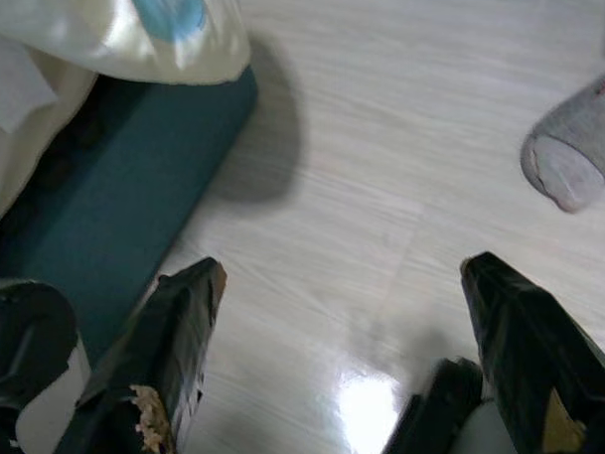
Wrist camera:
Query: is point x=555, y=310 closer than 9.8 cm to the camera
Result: yep
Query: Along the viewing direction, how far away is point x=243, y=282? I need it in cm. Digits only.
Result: 55.8
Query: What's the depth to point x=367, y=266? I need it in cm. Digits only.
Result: 52.1
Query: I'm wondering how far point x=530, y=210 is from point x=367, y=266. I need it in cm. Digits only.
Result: 21.0
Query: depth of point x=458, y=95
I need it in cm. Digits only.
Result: 57.0
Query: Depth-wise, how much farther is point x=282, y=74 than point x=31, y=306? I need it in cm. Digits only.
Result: 36.6
